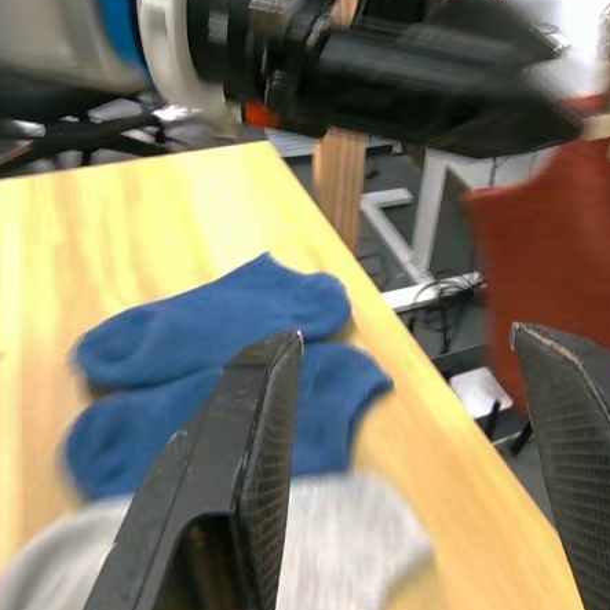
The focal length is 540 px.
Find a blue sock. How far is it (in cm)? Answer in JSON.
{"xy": [172, 338], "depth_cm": 35.4}
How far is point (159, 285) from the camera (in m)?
0.424
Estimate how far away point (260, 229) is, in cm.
48.9
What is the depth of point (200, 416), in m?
0.072
